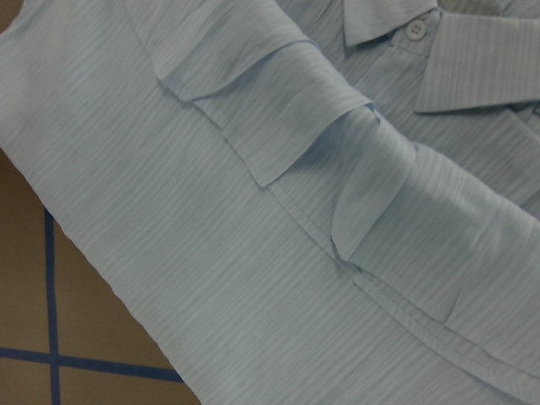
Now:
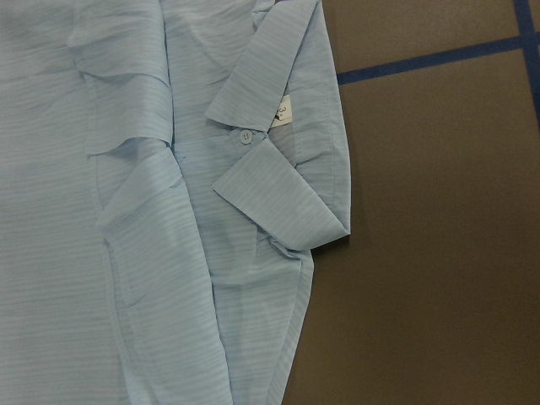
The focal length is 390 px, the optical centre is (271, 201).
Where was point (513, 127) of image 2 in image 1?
out of view
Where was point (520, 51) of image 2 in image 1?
out of view
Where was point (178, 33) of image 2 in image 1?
out of view
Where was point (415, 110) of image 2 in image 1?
out of view
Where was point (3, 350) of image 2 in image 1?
out of view
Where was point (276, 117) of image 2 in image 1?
out of view
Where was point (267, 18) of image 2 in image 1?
out of view
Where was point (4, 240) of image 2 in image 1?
out of view
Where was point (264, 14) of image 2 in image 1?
out of view
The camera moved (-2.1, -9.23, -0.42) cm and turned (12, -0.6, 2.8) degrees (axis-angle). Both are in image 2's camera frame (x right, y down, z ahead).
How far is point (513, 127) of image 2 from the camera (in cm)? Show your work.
Match in image 1: out of view, so can't triangulate
Estimated depth: about 27.6 cm
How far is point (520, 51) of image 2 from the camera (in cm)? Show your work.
Match in image 1: out of view, so can't triangulate
Estimated depth: about 28.3 cm
